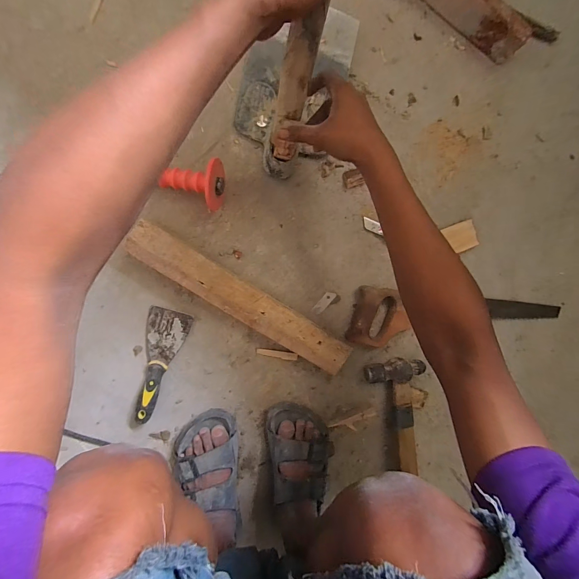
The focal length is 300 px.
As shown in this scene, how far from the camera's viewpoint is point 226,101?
1.566ft

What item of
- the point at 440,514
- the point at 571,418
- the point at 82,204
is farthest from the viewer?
the point at 571,418

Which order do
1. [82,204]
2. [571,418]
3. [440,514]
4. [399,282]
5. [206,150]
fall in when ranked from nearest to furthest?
[82,204] → [440,514] → [399,282] → [206,150] → [571,418]

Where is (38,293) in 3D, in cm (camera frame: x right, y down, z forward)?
(-12.2, 0.2, 14.4)

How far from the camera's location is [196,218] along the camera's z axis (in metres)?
0.498

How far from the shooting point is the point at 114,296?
1.593 ft

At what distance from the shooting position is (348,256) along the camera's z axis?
54.2cm

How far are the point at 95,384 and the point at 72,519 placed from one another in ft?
1.333

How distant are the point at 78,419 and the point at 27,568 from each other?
1.533 feet

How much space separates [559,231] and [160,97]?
2.318 feet

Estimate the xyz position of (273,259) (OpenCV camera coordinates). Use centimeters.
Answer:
(-2.8, -5.2, 52.1)

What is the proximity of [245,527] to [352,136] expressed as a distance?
674mm

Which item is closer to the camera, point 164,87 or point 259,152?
point 164,87

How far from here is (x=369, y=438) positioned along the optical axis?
0.583 metres

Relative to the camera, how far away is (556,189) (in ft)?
1.826

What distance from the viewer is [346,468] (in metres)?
0.575

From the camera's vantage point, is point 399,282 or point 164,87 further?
point 399,282

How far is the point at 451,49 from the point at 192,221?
1.778ft

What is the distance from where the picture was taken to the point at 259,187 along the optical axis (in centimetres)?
50.1

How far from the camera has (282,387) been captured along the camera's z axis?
54.8 cm

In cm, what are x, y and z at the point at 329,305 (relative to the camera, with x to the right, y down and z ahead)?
(7.4, 2.9, 54.1)

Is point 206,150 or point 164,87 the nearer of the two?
point 164,87

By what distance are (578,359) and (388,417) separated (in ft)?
1.361
